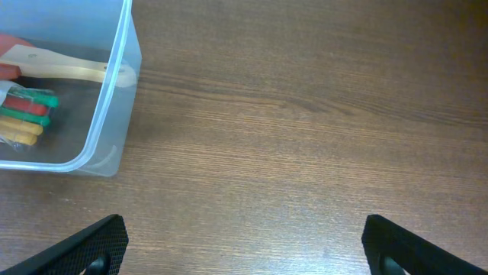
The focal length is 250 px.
[request] Is the container @ <84, 29> located on the left relative to the gripper in this image? (yes/no)
[reply] yes
[request] What is the depth gap between the gripper fingertips and the container @ <84, 29>, along the approach direction only (cm)? Leave out the unit.
[reply] 24.0
